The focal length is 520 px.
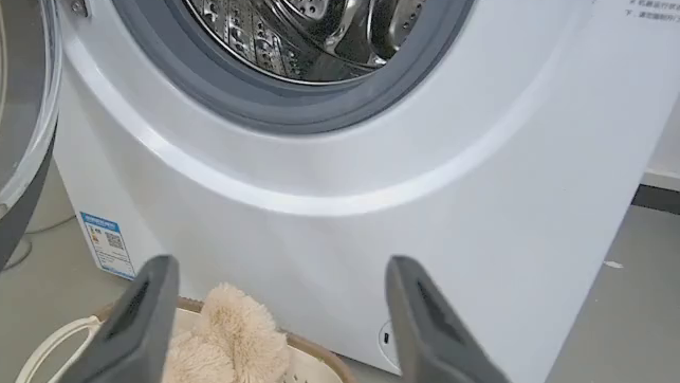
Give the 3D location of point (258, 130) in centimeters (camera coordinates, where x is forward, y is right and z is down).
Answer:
(50.9, -8.0, -6.0)

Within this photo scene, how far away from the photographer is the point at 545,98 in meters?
0.38

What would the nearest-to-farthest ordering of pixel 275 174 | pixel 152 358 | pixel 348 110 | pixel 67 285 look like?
pixel 152 358 < pixel 348 110 < pixel 275 174 < pixel 67 285

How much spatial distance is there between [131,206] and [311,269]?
0.24m

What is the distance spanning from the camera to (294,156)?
0.51 m

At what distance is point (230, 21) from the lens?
748 mm

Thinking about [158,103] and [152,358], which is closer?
[152,358]

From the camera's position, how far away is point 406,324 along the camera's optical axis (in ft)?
0.31

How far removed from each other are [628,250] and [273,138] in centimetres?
62.4

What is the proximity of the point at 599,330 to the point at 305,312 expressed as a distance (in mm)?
398

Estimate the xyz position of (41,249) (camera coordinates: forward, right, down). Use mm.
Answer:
(822, -507, 95)

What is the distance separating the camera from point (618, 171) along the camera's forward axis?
1.276 feet

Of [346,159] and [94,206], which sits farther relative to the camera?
[94,206]

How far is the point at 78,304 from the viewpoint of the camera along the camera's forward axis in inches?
28.32

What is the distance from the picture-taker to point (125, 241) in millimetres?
664

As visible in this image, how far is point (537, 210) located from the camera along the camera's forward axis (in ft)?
1.40

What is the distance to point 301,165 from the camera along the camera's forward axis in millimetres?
507

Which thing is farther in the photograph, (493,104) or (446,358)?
(493,104)

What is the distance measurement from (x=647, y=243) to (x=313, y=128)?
2.090 feet

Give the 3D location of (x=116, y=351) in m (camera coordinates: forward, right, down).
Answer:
(0.077, -0.035, 0.025)

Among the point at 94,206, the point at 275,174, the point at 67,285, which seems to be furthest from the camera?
the point at 67,285

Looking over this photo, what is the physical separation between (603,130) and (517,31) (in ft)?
0.29

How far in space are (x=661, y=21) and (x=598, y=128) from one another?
0.07 m
